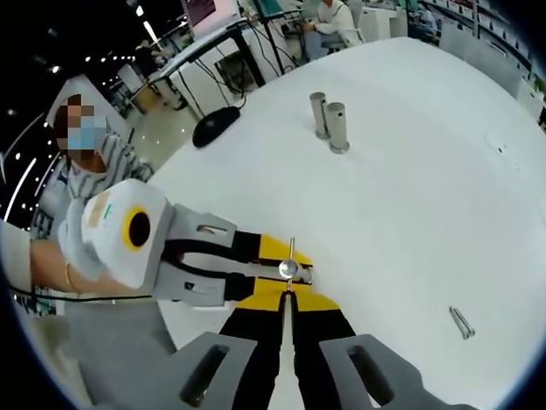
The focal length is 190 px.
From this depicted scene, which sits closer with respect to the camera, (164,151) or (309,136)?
(309,136)

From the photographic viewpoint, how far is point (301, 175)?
0.732 feet

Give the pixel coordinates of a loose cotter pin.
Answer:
[461, 322]

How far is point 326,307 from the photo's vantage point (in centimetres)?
8.0

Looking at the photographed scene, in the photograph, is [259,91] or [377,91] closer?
[377,91]

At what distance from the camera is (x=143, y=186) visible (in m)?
0.10

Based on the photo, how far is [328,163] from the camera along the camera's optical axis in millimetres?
218

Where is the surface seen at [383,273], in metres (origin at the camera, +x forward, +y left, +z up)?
(0.143, -0.103, -0.063)

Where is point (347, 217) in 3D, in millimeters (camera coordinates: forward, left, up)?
(180, -77, -13)

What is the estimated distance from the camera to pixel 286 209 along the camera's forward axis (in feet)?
0.68

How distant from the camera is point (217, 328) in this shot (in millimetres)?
169

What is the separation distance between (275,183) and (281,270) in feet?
0.44

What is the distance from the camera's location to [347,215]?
0.593 ft

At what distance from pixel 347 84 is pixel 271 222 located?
30.7cm

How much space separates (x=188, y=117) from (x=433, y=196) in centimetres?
283.5

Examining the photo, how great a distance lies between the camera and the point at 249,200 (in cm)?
23.2

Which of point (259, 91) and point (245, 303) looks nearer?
point (245, 303)

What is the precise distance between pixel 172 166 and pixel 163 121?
3.28 m
